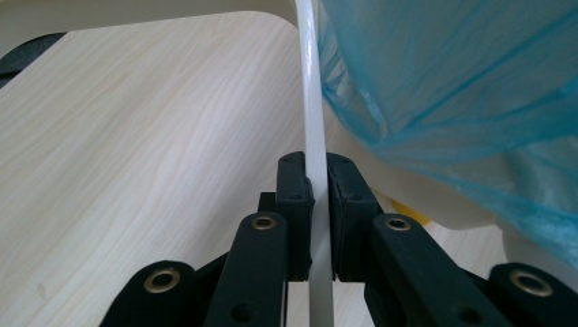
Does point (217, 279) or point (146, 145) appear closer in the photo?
point (217, 279)

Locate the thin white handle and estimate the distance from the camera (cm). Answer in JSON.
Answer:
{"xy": [314, 130], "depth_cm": 9.9}

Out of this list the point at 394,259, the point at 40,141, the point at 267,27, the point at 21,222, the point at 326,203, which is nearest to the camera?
the point at 394,259

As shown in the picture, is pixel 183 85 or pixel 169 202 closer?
pixel 169 202

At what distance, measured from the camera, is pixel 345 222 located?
0.079m

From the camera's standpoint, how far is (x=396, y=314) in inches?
2.51

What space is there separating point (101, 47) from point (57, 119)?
0.113 metres

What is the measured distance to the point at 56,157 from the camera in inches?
13.01

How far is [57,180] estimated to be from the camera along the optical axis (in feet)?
1.050

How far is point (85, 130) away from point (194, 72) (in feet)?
0.473

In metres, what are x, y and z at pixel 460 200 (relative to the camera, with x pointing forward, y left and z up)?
(0.196, -0.114, -0.025)

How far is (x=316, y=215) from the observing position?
0.293 ft

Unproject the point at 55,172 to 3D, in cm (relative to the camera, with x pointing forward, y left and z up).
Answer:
(32.4, 25.8, -1.0)

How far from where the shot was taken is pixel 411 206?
23.8 centimetres

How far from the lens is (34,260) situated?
289 millimetres

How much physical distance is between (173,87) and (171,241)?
189 mm

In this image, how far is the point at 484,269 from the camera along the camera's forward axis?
29.6cm

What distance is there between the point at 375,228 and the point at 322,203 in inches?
0.88
